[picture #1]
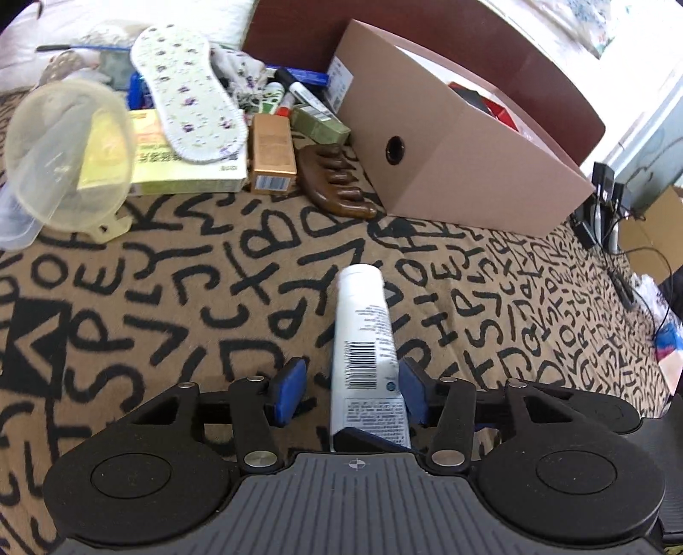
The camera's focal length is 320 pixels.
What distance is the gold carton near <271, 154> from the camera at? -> 0.222 meters
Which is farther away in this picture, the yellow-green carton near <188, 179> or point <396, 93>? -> Point <396, 93>
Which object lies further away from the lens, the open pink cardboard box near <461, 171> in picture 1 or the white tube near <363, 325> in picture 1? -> The open pink cardboard box
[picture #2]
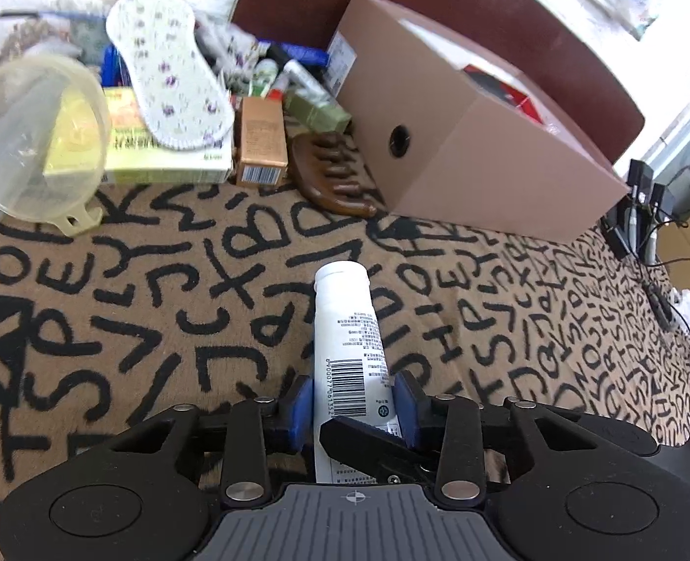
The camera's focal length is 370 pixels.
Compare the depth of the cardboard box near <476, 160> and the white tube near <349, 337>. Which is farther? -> The cardboard box
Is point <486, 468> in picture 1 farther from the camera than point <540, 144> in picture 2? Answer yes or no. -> No
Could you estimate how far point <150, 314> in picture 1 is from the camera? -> 0.143 meters
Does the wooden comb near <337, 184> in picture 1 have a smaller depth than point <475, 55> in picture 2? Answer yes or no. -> Yes
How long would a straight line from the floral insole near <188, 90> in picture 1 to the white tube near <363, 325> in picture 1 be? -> 0.219 meters
